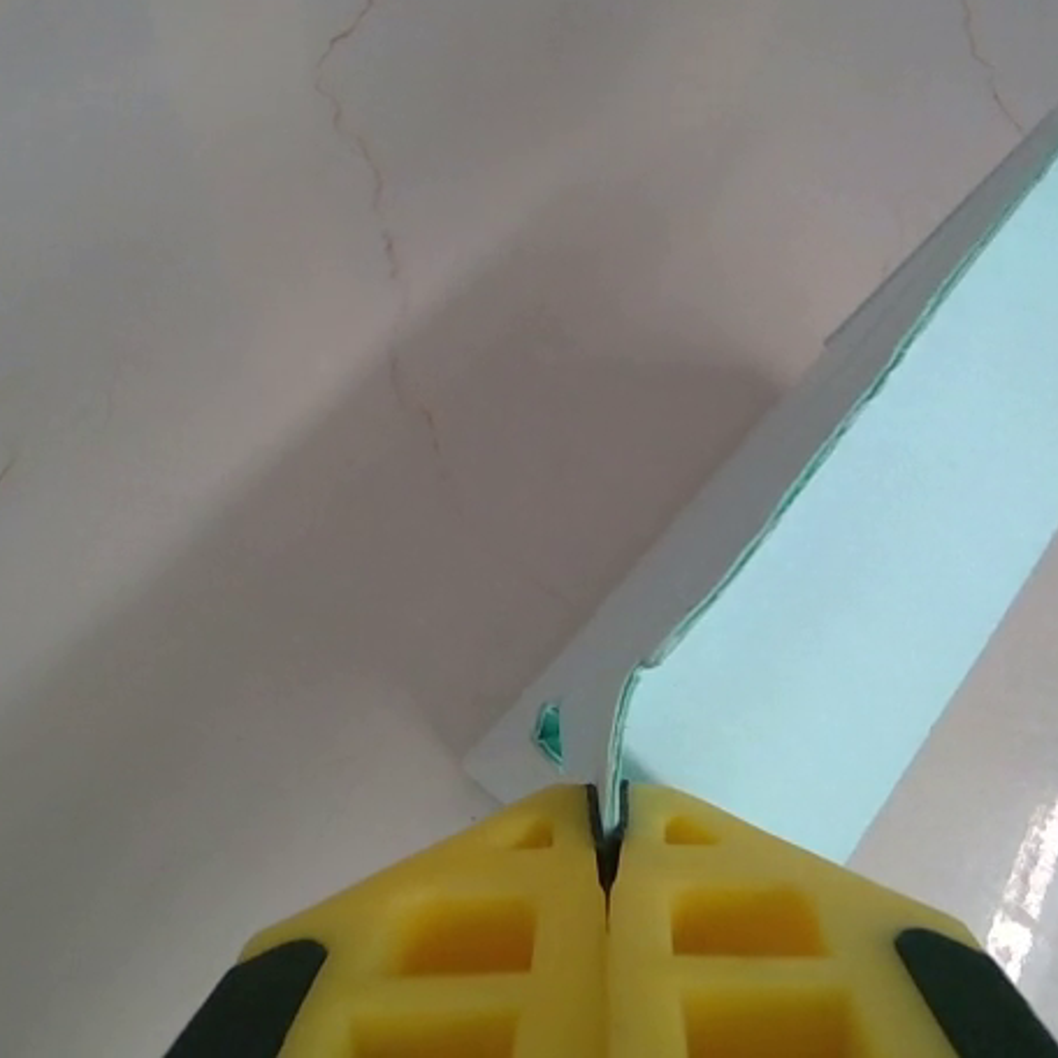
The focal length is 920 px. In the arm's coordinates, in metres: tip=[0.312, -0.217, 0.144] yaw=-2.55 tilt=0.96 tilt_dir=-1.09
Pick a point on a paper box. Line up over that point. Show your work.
Paper box: pixel (945, 479)
Where the gripper would land: (528, 926)
Offset right in the image ≈ 0.052 m
Offset up in the image ≈ 0.053 m
Image right, in the arm's axes = (cos(yaw), sin(yaw)) = (cos(-2.55), sin(-2.55)) = (-0.830, -0.558)
Image up, in the arm's axes = (-sin(yaw), cos(yaw)) = (0.558, -0.830)
Move = offset right × image right + offset up × image up = 0.052 × (-0.830, -0.558) + 0.053 × (0.558, -0.830) = (-0.014, -0.073) m
New position = tip + move = (0.312, -0.217) + (-0.014, -0.073) = (0.298, -0.290) m
Length of the move = √((-0.014)² + (-0.073)²) = 0.074 m
Lined up already (within 0.02 m)? 0.074 ≥ 0.02, so no
